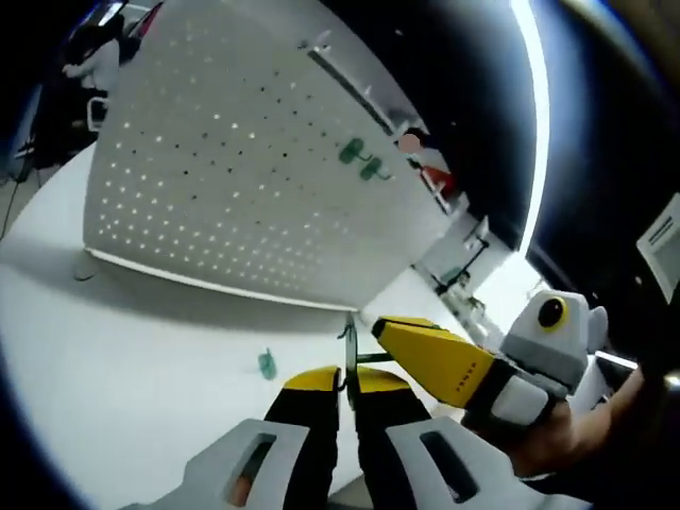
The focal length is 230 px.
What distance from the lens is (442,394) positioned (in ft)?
0.229

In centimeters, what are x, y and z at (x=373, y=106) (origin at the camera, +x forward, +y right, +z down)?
(210.0, 33.4, -172.0)

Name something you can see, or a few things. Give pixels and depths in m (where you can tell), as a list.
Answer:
- white pegboard (234, 181): 0.251 m
- thin metal hook (349, 338)
- white table (128, 351)

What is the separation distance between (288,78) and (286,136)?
0.077 meters

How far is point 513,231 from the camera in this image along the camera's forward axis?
4.148 metres

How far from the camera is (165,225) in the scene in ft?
0.771

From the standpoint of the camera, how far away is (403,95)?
2.640 metres

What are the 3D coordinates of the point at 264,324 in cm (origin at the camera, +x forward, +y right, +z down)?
(38.3, -14.5, 11.7)

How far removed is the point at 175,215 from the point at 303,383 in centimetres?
27.7

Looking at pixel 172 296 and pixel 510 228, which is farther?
pixel 510 228

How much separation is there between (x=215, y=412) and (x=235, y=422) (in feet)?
0.094

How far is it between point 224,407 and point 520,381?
0.993 feet

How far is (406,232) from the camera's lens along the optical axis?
0.506 m

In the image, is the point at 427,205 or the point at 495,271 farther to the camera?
the point at 495,271

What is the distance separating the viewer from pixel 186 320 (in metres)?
0.267

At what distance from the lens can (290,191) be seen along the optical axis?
0.303 metres

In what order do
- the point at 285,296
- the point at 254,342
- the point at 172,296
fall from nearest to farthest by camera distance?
the point at 172,296 < the point at 254,342 < the point at 285,296

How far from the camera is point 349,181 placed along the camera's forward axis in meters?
0.336
